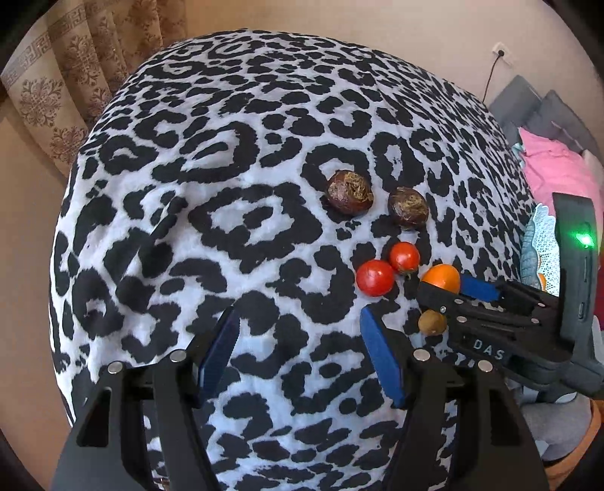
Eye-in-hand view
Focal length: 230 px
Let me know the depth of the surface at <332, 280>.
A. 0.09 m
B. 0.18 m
B. 0.18 m
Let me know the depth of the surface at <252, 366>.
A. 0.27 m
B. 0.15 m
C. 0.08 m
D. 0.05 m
B. 0.15 m
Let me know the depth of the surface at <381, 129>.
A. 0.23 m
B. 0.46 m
A. 0.23 m
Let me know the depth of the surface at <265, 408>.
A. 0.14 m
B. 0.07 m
A. 0.14 m
